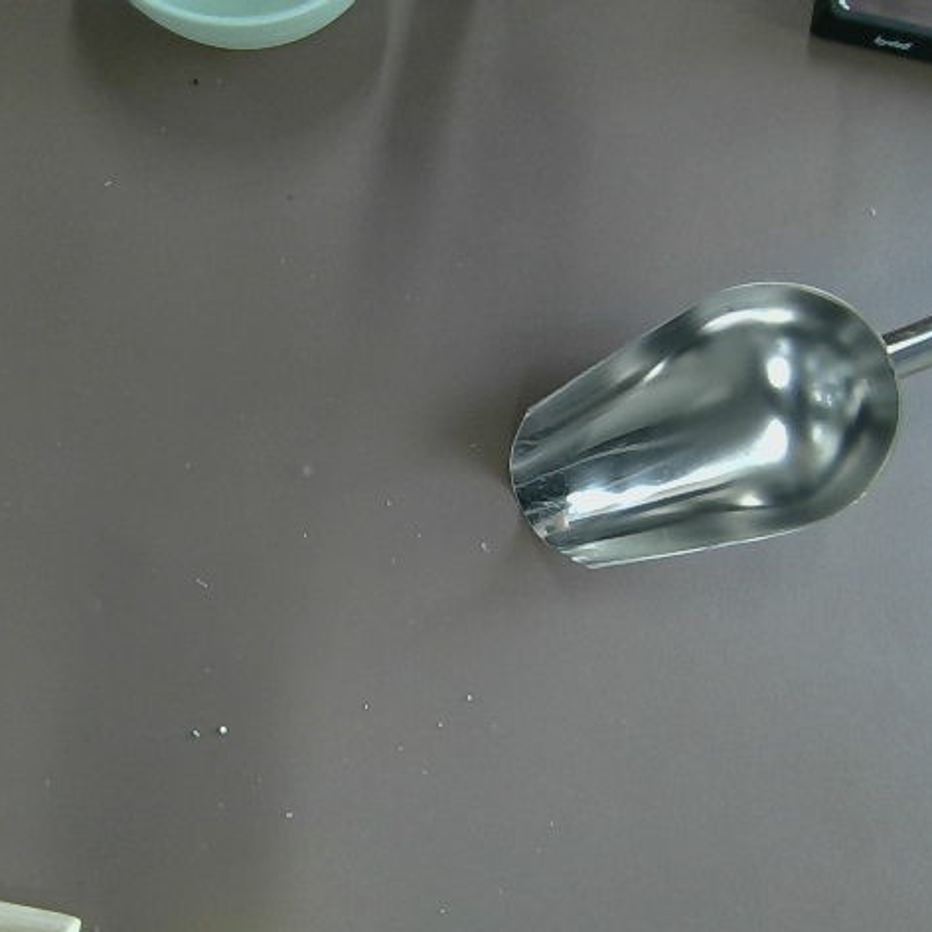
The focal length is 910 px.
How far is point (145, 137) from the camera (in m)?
0.393
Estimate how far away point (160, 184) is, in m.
0.392
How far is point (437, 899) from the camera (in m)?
0.374
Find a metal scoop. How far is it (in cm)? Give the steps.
Position in the image: (703, 423)
Endpoints: (745, 284), (794, 530)
Size in the image = sqrt((794 - 745)^2 + (530 - 284)^2) = 251 px
True size ≈ 9.9 cm
Distance from the camera = focal length * true size / size in the image = 910 * 9.9 / 251 = 35.9 cm
